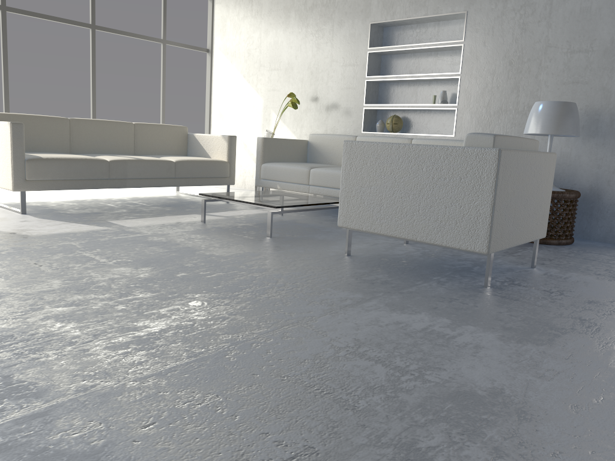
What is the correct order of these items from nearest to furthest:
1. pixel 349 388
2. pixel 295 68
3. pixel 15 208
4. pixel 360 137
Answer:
pixel 349 388 → pixel 15 208 → pixel 360 137 → pixel 295 68

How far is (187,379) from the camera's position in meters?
1.27

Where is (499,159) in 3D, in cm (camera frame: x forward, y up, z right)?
(215, 29, 78)

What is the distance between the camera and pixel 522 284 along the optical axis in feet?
7.83

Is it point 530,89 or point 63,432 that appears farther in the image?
point 530,89

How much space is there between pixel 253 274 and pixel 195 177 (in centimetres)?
238

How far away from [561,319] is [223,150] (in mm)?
3450

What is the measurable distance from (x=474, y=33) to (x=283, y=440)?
3980mm

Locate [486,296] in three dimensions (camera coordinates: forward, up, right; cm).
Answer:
(216, -27, 72)

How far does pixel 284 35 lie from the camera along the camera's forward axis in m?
5.52

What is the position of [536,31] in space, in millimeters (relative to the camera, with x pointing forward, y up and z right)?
(3906, 1460, 1680)

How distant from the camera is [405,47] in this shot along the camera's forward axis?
15.2ft

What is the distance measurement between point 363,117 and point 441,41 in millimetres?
937

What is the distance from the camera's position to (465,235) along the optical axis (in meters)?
2.27

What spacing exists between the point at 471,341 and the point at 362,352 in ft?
1.22

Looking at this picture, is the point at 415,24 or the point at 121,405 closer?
the point at 121,405

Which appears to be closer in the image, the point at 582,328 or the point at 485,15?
the point at 582,328

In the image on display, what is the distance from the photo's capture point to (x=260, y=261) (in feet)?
8.34

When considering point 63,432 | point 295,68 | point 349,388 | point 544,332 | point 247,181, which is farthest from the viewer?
point 247,181

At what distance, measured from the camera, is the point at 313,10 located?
207 inches

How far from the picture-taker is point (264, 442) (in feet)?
3.37

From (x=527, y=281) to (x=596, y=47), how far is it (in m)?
2.15

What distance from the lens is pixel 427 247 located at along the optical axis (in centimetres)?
317
